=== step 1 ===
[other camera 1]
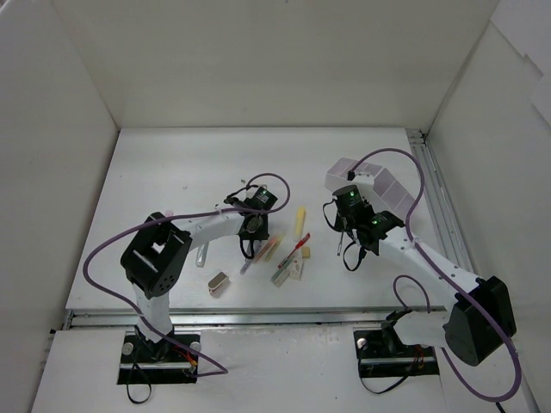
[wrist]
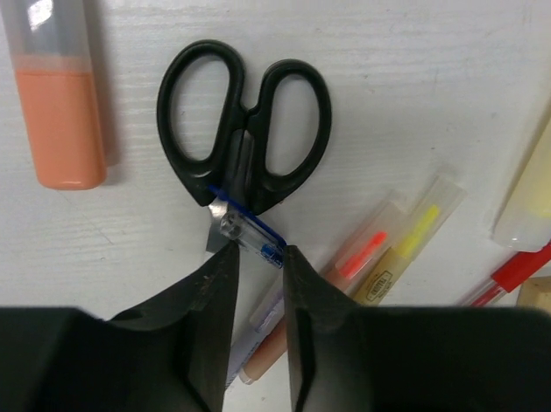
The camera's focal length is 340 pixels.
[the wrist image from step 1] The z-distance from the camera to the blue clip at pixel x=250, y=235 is 147 mm.
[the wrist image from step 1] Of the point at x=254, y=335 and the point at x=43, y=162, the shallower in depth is the point at x=43, y=162.
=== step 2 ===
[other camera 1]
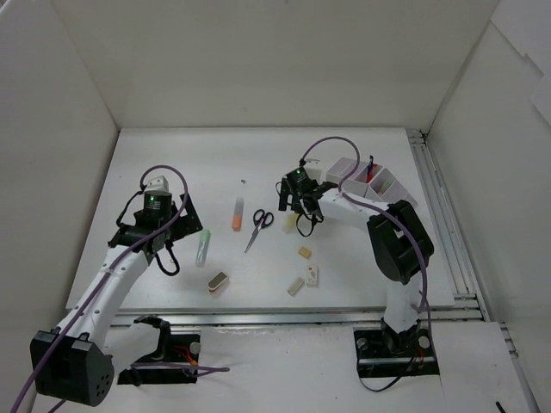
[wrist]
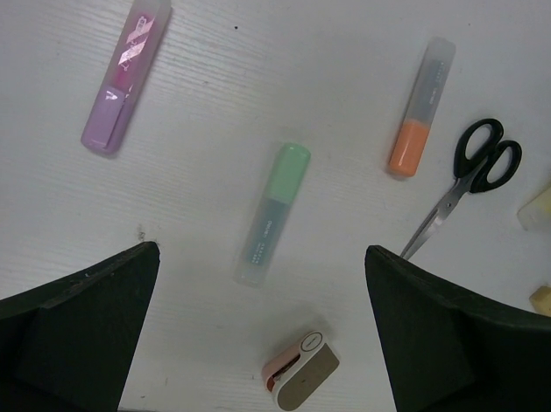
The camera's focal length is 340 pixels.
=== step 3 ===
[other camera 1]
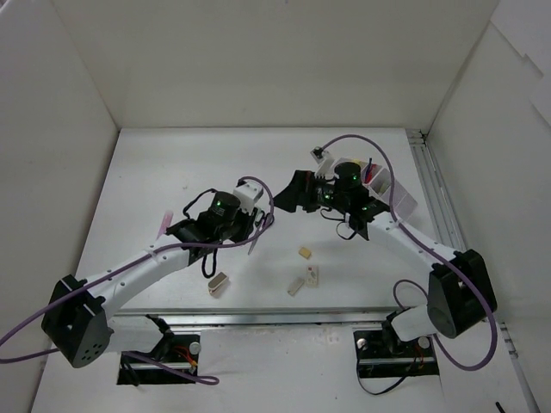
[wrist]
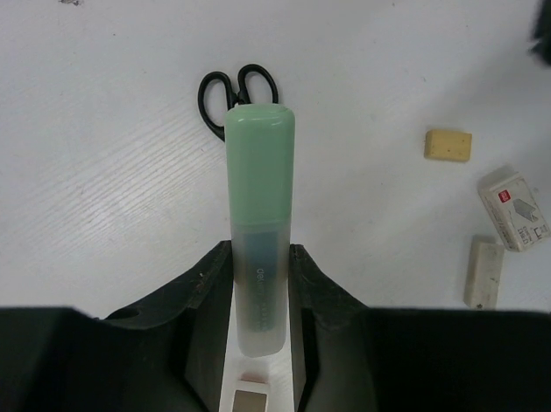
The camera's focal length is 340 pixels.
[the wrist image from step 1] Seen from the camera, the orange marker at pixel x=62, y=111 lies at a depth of 112 mm.
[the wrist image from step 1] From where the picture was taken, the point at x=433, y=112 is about 138 mm away.
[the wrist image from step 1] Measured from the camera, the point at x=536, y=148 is 142 mm away.
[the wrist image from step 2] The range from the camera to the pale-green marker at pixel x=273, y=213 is 265 mm.
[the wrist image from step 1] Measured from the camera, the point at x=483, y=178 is 151 mm away.
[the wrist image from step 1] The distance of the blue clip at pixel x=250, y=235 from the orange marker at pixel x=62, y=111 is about 82 mm.
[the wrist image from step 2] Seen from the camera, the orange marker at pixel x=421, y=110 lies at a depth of 283 mm.
